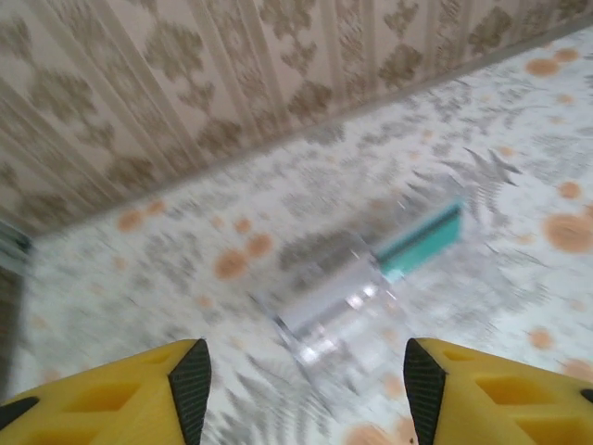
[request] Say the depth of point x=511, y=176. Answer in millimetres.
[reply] 416 millimetres
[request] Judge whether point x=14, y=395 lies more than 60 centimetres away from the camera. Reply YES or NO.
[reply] NO
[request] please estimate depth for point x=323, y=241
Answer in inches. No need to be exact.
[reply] 17 inches
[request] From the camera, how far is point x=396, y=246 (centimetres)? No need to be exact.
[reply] 30 centimetres
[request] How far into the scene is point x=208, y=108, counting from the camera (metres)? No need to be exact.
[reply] 0.49 metres
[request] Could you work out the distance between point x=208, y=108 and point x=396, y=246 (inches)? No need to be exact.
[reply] 13 inches
